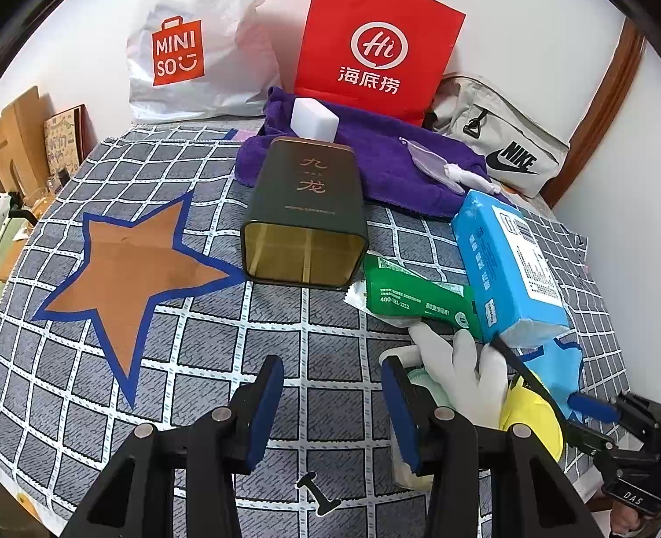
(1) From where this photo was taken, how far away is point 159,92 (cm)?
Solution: Approx. 27.3 centimeters
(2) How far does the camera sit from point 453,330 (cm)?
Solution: Approx. 20.8 centimeters
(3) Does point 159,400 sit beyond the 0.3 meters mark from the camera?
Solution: No
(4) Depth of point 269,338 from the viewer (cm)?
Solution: Approx. 17.2 centimeters
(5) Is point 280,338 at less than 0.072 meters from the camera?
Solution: No
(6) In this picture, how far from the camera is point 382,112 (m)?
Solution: Approx. 0.394 meters
